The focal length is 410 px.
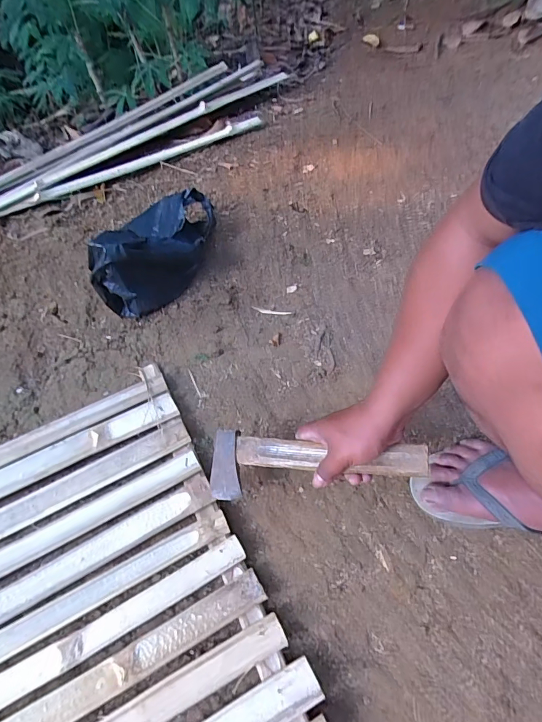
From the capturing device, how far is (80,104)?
126.0cm

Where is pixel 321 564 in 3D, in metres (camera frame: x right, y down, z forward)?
(0.065, 0.260, 0.519)

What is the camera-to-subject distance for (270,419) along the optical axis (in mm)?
637

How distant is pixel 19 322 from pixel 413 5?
187.3cm

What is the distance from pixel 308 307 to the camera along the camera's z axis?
753mm

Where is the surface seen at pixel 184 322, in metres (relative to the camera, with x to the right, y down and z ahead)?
(-0.161, -0.072, 0.753)

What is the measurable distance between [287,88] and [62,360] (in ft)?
3.73

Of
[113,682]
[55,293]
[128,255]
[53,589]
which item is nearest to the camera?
[113,682]

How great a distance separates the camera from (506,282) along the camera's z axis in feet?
0.78

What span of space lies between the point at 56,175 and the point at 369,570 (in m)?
1.13

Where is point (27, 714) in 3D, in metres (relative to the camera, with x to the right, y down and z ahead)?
(-0.263, 0.383, 0.441)

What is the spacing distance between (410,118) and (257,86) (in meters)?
0.49

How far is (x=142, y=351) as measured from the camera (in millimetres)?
724

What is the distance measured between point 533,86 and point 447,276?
108.7 cm

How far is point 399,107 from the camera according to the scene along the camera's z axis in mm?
1120

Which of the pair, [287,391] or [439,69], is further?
[439,69]

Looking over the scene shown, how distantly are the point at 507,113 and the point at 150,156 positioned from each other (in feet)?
2.92

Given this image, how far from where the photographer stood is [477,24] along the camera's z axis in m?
1.40

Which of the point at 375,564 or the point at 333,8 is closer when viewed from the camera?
the point at 375,564

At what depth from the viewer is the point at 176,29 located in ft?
4.38

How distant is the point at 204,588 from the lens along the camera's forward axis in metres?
0.51

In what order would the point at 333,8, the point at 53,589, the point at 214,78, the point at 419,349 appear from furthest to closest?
the point at 333,8 → the point at 214,78 → the point at 53,589 → the point at 419,349

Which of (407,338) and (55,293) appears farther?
(55,293)
